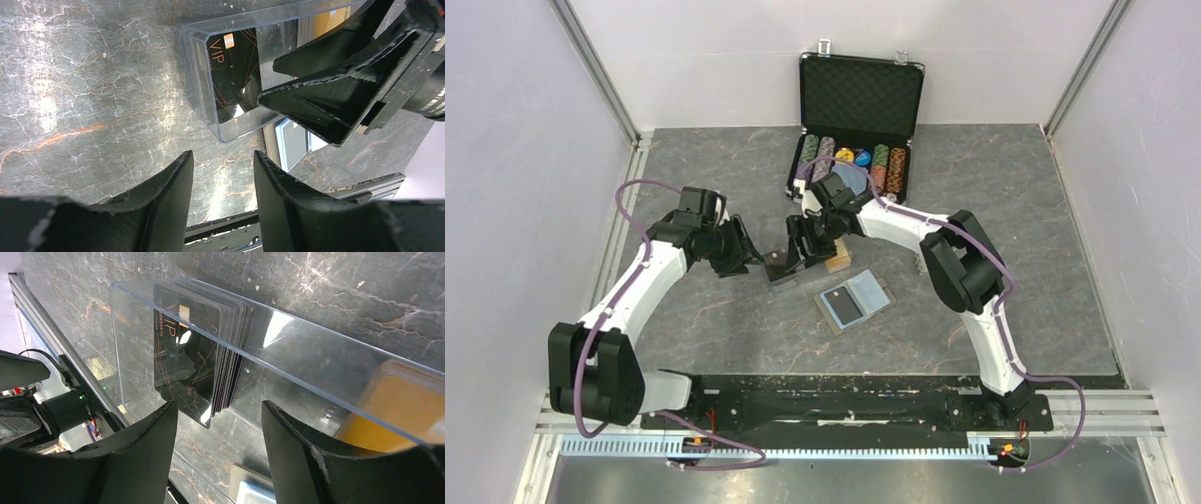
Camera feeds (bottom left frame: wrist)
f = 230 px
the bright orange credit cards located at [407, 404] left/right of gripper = right
